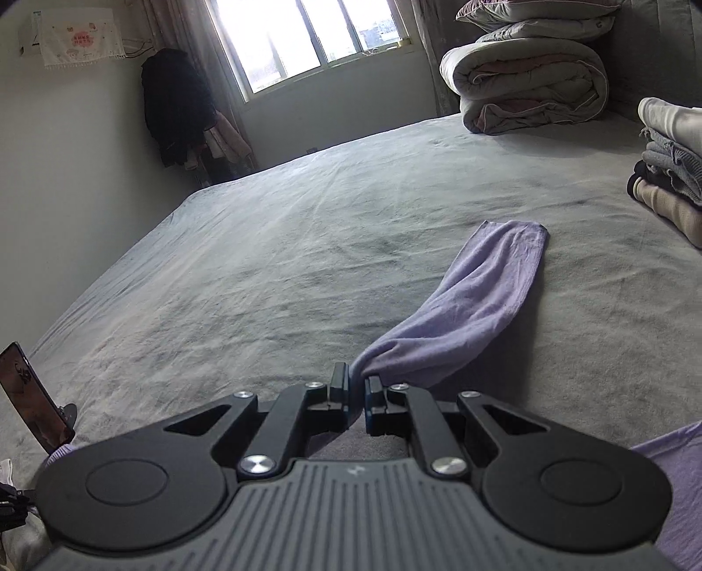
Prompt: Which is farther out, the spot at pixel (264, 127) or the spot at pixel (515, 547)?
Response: The spot at pixel (264, 127).

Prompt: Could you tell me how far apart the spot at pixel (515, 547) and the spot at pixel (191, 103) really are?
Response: About 2.65 meters.

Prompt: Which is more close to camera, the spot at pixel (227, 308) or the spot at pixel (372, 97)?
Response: The spot at pixel (227, 308).

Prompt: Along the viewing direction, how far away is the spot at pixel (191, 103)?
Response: About 1.90 meters.

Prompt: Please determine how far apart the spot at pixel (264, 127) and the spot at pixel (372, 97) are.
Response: About 0.89 meters.

